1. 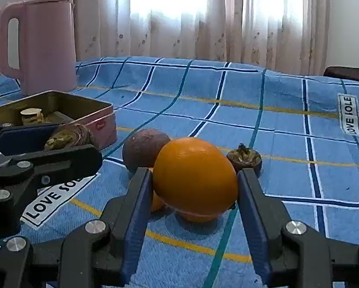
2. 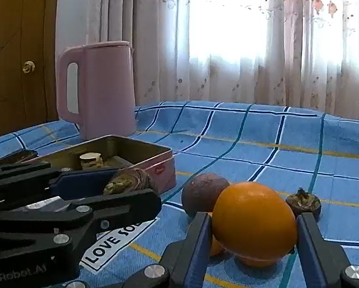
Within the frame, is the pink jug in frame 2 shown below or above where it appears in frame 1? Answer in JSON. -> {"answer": "below"}
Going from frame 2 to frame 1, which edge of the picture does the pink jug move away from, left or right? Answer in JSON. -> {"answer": "right"}
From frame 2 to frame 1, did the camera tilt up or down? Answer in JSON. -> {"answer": "down"}
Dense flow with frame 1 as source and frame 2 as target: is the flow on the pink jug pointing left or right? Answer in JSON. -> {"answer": "right"}
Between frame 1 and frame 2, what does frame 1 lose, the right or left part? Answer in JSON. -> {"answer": "left"}
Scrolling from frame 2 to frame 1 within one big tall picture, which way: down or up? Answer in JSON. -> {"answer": "down"}
